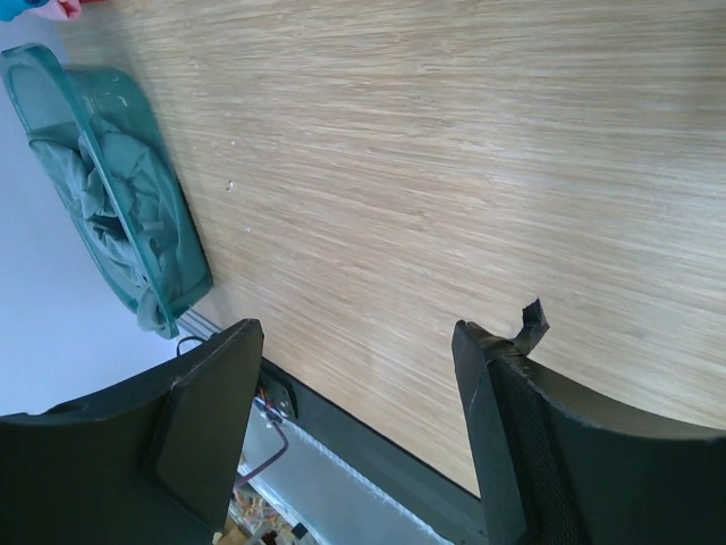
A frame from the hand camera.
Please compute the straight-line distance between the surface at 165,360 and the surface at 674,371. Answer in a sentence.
distance from the surface at 165,360 to the surface at 674,371 is roughly 0.90 m

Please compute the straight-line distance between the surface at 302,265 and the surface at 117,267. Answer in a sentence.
distance from the surface at 302,265 to the surface at 117,267 is roughly 0.39 m

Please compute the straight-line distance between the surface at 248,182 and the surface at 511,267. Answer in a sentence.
distance from the surface at 248,182 to the surface at 511,267 is roughly 0.27 m

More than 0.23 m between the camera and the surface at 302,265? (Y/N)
Y

